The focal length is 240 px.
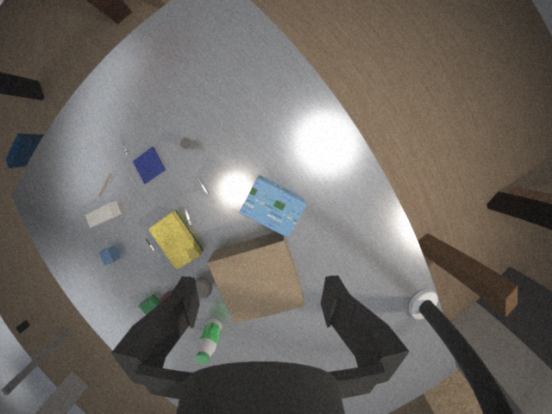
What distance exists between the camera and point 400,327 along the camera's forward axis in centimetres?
57.1

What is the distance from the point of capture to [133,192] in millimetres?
491

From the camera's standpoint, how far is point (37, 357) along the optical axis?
1.131 m

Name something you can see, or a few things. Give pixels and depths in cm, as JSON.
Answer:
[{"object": "ball", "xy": [203, 287], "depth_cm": 49.0}, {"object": "tile", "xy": [149, 165], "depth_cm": 47.1}, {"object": "plug", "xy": [203, 187], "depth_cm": 48.3}, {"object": "sponge", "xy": [176, 240], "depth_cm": 48.0}, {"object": "box", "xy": [273, 206], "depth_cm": 41.5}, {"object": "cylinder", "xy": [189, 143], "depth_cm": 43.1}]

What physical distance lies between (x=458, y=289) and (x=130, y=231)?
2262 millimetres

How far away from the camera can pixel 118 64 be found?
42.8 cm

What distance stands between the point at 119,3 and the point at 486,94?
9.064ft

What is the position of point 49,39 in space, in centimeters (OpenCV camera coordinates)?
(-200.0, -154.1, 108.6)

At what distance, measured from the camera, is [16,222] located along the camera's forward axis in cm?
141.0

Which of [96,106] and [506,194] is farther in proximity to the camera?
[506,194]

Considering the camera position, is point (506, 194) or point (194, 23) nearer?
point (194, 23)

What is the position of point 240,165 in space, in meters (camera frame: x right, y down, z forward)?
(-0.072, -0.085, 0.484)

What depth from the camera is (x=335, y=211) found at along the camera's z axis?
0.504 m

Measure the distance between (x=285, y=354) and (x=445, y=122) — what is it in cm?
166.9

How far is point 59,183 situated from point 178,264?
0.438 m

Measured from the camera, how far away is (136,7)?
1.114 m

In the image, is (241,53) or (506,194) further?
(506,194)

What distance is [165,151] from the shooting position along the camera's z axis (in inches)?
18.69
